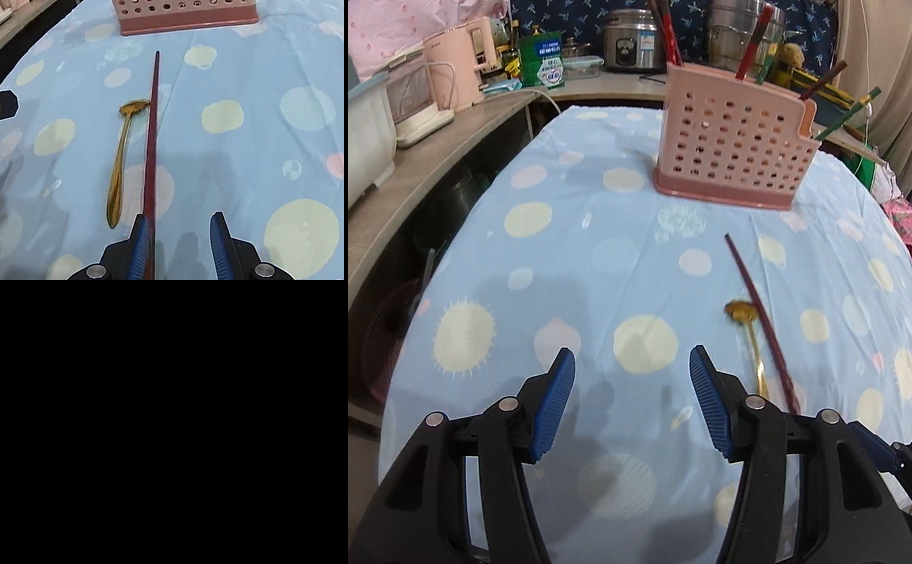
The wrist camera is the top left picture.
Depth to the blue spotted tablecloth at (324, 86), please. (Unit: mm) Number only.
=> 194
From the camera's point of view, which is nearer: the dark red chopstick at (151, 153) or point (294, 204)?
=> point (294, 204)
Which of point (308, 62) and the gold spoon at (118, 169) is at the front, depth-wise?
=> gold spoon at (118, 169)
